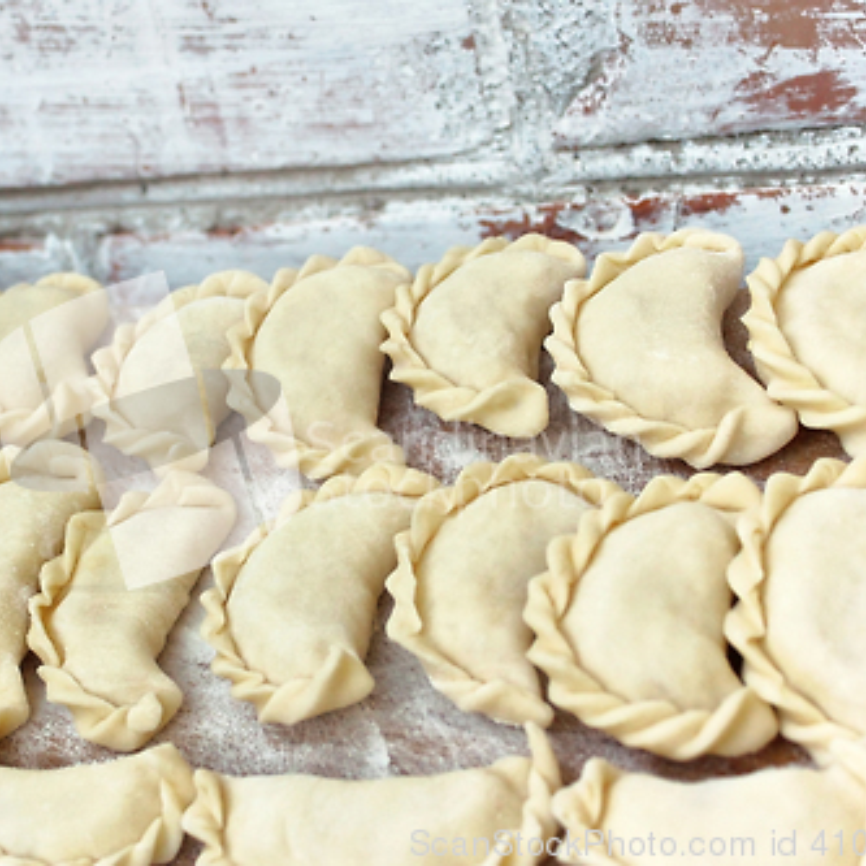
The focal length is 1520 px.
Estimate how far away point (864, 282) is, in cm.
44.0
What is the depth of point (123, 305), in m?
0.560
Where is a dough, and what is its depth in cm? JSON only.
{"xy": [651, 620], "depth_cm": 38.2}
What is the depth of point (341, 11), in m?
0.553
